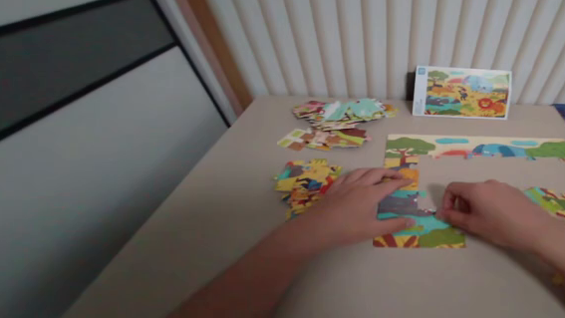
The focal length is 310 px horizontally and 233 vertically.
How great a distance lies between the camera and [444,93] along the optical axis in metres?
0.477

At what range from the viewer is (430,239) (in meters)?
0.357

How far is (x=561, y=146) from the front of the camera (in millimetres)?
381

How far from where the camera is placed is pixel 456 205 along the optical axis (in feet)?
1.164

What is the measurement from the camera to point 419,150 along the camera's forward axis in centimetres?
45.6

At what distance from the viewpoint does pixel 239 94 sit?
679 mm

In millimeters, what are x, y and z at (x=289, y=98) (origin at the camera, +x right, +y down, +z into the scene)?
(5, -150, 635)

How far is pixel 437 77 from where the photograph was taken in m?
0.474

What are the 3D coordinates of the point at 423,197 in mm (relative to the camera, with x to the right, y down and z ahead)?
(170, 74, 395)

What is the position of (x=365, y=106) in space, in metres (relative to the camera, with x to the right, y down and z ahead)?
(0.124, -0.111, 0.519)

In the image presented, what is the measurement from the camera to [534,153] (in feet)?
1.261

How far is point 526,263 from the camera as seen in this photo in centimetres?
30.5
